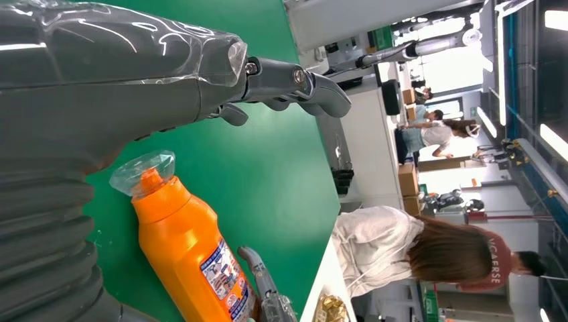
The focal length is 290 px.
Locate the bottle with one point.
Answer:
[187, 255]

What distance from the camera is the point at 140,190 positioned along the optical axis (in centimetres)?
25.7
